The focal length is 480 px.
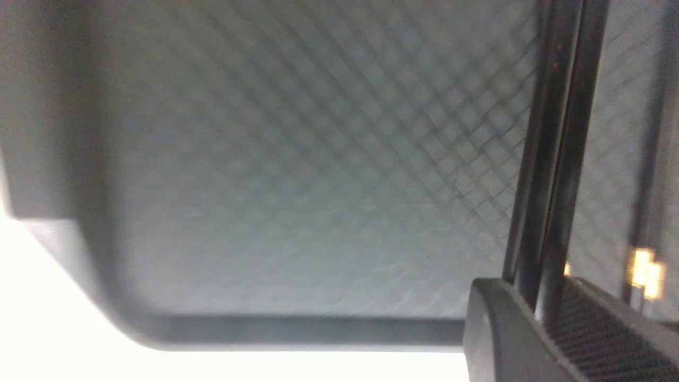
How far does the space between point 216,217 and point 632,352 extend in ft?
0.599

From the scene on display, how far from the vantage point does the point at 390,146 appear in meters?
0.230

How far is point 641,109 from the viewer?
9.25 inches

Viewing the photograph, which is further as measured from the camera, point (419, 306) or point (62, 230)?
point (419, 306)

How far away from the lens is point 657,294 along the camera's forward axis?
25.9 centimetres

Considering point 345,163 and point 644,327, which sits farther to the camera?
point 345,163

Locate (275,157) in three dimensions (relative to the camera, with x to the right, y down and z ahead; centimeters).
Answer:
(-3.2, -1.9, 22.7)

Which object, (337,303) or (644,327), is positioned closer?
(644,327)

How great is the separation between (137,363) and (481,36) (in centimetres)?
23.4

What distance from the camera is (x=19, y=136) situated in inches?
7.51

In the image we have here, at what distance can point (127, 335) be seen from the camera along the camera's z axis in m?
0.241

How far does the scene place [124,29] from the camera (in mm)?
203

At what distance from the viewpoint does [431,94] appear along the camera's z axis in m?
0.223

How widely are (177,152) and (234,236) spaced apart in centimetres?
4.8

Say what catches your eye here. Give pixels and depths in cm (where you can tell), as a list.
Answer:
- black tray (292, 329): 24.6 cm
- chopsticks (551, 159)

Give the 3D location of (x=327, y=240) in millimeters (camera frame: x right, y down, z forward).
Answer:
(-7, 21, 237)

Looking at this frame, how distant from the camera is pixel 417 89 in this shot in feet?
0.729

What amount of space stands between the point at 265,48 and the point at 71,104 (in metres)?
0.083
